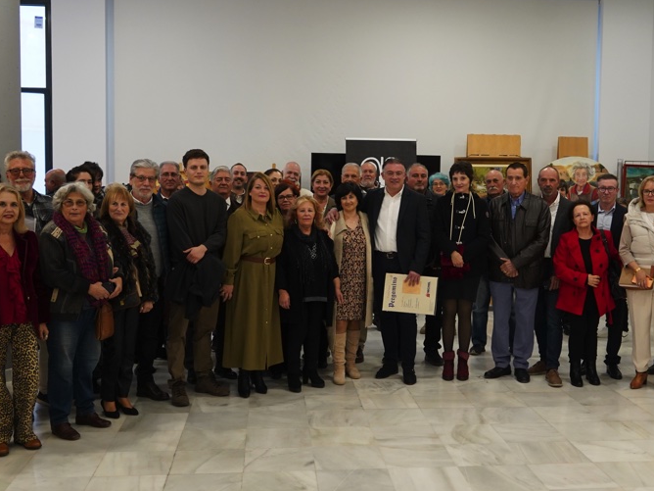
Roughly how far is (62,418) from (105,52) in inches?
281

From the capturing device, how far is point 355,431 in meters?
4.82

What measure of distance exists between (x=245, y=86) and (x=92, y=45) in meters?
2.09

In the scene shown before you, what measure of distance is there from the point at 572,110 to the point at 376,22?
126 inches

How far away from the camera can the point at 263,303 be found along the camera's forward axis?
5593mm

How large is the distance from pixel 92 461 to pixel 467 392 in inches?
108

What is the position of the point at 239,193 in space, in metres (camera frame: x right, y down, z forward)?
(-0.84, -0.50, 7.55)

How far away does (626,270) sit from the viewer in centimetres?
576

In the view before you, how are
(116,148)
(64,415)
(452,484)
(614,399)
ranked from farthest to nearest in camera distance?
(116,148) > (614,399) > (64,415) > (452,484)

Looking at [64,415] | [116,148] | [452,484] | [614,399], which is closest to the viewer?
[452,484]

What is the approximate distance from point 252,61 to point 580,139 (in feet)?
16.1

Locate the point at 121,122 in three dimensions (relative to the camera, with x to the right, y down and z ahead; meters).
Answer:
(-2.84, -1.72, 10.93)

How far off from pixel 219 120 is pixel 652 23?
6533mm

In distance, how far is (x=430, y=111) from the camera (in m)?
11.2

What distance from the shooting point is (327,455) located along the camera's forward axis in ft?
14.4

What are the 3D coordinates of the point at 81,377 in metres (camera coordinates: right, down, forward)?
(-1.50, 0.81, 4.85)

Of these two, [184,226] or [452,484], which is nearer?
[452,484]

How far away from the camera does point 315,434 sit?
188 inches

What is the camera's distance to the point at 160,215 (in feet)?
18.1

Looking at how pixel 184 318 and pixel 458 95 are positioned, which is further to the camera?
pixel 458 95

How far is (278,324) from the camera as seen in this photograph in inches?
224

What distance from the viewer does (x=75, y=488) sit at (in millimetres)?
3929
